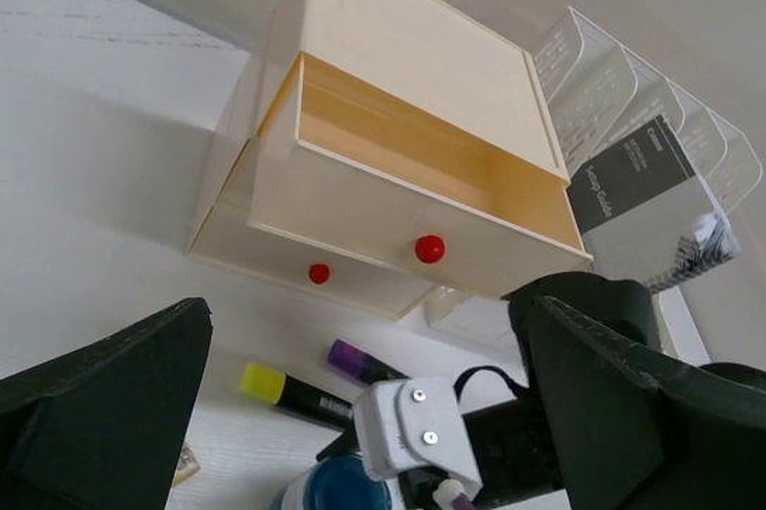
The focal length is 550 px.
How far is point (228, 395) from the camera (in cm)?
43.9
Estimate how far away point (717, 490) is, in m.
0.064
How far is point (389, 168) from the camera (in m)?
0.403
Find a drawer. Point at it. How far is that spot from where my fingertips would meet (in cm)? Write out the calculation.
Where the fingertips would meet: at (365, 309), depth ≈ 14.9 cm
Drawer: at (362, 173), depth ≈ 30.0 cm
Ahead = object depth − fingertip depth = 30.0 − 14.9 = 15.1 cm
Right of the fingertips ≈ -0.7 cm
Down from the fingertips ≈ -5.7 cm
Total distance = √(ahead² + right² + down²) = √(15.1² + (-0.7)² + (-5.7)²) = 16.2 cm
